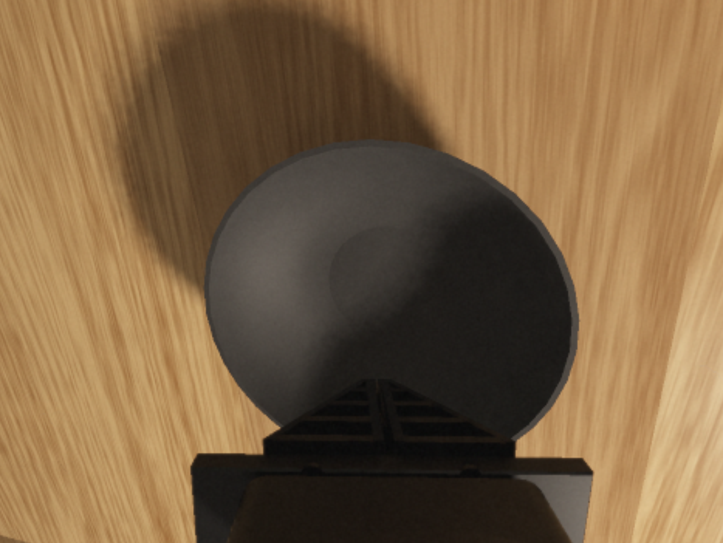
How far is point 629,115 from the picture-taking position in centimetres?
22.7

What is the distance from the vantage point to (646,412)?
0.288 metres

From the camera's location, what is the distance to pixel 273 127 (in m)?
0.265

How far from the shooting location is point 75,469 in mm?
447

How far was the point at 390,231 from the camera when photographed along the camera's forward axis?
0.271m

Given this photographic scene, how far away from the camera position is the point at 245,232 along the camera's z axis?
0.835 feet

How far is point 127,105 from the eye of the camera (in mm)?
279

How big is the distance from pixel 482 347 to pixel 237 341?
0.145 m

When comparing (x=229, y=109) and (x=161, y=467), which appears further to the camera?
(x=161, y=467)

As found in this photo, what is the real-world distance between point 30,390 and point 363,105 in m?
0.396

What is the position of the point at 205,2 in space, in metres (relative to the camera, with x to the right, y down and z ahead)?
(-0.083, -0.143, 0.245)

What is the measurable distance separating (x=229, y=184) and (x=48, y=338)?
0.230 meters

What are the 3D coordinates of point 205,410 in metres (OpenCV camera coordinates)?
(-0.127, 0.113, 0.372)

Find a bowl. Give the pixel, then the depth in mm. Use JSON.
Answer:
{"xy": [390, 286], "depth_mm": 286}

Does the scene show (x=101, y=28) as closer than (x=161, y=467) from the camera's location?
Yes

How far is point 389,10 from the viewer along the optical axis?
229 millimetres

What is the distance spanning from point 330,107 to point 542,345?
16.8 centimetres
